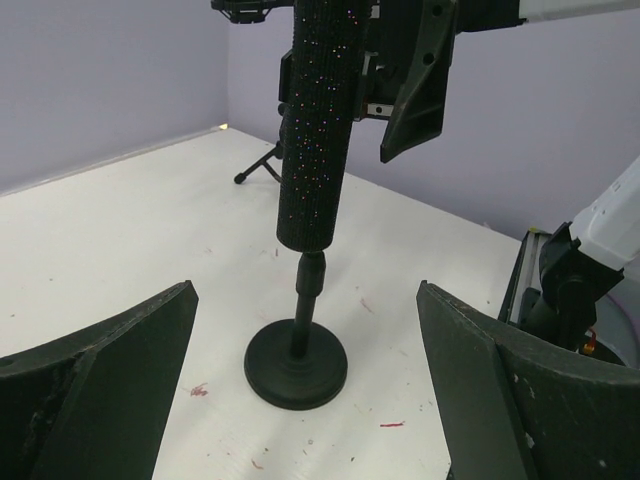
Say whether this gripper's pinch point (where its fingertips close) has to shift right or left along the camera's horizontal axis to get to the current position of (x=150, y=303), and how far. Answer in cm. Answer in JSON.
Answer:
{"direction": "left", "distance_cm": 4.7}

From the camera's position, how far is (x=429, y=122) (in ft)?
1.037

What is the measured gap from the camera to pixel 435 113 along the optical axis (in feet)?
1.027

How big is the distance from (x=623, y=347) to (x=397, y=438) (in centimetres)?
37.0

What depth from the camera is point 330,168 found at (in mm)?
236

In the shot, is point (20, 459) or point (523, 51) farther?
point (523, 51)

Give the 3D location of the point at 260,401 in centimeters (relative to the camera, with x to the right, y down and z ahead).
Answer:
(-6.0, 15.2, 37.9)

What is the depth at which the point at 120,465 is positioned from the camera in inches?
3.76

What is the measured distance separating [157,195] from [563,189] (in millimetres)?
708

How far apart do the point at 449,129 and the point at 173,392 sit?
2.383ft

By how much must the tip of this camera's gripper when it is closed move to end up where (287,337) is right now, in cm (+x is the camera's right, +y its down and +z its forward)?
(-3.3, 8.4, 28.4)

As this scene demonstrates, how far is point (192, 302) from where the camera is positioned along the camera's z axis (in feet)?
0.485

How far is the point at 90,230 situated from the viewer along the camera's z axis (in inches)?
21.76

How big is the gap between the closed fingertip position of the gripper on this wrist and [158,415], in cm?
6.3

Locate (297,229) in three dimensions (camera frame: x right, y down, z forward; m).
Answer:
(-0.016, -0.010, 0.255)

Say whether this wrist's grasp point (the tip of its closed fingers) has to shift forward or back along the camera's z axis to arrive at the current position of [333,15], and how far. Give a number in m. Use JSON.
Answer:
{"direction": "forward", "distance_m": 0.043}

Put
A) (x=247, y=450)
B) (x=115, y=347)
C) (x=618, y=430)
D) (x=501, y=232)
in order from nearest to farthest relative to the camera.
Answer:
(x=618, y=430) → (x=115, y=347) → (x=247, y=450) → (x=501, y=232)

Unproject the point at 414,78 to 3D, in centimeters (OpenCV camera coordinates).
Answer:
(6.7, -12.1, 28.3)

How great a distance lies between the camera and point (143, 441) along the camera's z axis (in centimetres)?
10.7

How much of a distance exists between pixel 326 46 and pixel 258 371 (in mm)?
309

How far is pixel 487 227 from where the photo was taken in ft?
2.571

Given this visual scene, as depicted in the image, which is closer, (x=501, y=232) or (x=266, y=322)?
(x=266, y=322)

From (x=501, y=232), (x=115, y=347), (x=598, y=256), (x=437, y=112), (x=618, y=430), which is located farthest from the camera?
(x=501, y=232)

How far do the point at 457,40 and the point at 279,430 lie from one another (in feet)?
2.189

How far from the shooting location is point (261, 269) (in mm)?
540

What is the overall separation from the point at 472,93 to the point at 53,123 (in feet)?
2.343

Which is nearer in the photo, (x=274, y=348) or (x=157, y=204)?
(x=274, y=348)
